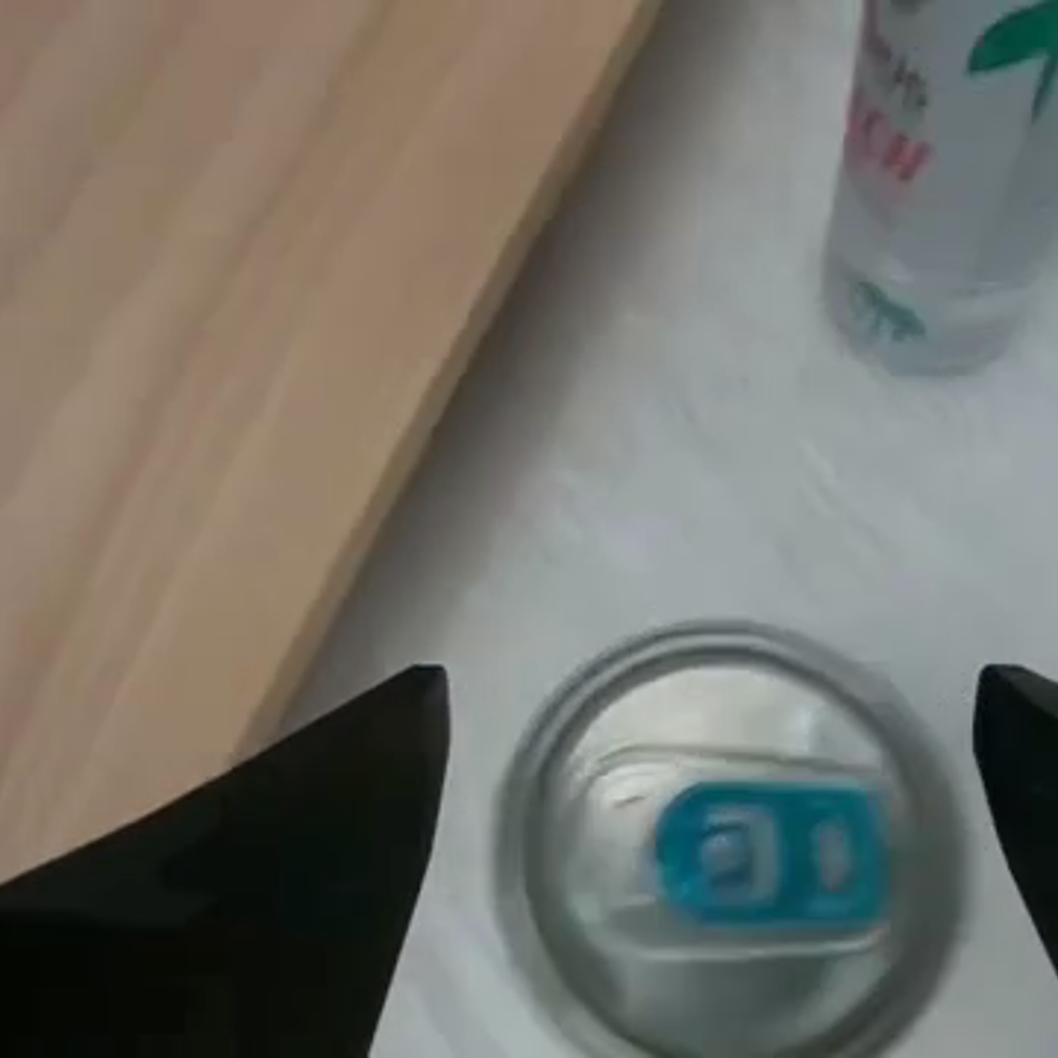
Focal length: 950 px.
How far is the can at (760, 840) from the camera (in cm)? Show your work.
Actual size: about 10.6 cm
Edge pixels: (498, 840), (927, 840)
Apparent size = 927 - 498 = 429 px
Distance from the camera = focal length * actual size / apparent size = 950 * 10.6 / 429 = 23.5 cm
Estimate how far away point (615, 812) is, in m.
0.240
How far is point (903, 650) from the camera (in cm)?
24.0
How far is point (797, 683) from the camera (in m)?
0.242
